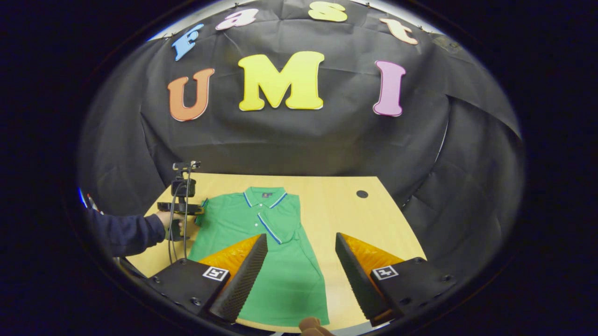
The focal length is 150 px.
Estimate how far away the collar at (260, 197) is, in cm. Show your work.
Physical size: about 16.0 cm
Edge pixels: (244, 197), (284, 198)
Size in the image = sqrt((284 - 244)^2 + (198 - 197)^2) = 40 px
Depth = focal length * physical size / size in the image = 150 * 16.0 / 40 = 60.0 cm
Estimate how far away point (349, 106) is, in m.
0.544
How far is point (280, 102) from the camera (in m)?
0.549
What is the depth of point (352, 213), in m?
0.510
